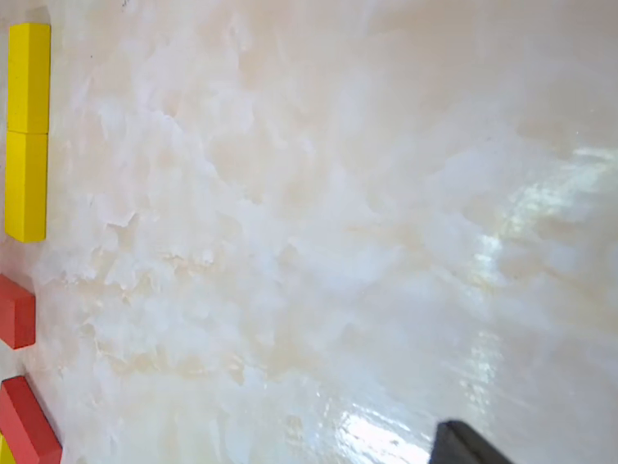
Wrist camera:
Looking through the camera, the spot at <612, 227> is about 140 millimetres away.
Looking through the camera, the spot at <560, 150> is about 143 millimetres away.
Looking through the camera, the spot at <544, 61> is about 143 millimetres away.
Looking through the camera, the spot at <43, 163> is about 298 millimetres away.
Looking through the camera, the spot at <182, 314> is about 231 millimetres away.
